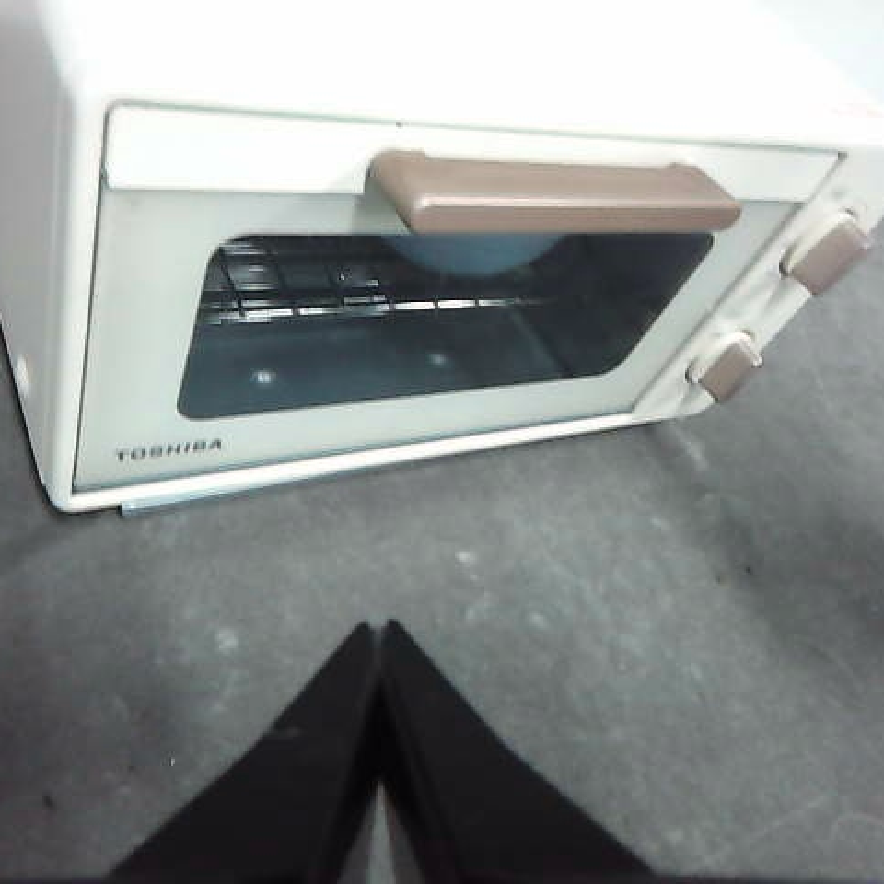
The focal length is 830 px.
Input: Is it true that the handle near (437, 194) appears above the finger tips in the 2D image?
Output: Yes.
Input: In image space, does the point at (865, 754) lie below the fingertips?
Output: Yes.
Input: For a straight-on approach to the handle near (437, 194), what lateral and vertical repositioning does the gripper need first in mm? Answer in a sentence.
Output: For the TCP to aim directly at the handle near (437, 194), the required in-plane correction is 15 mm to the right and 54 mm up.
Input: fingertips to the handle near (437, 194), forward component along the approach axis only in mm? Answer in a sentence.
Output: The handle near (437, 194) lies ahead of the gripper tips, along the gripper axis, by 136 mm.
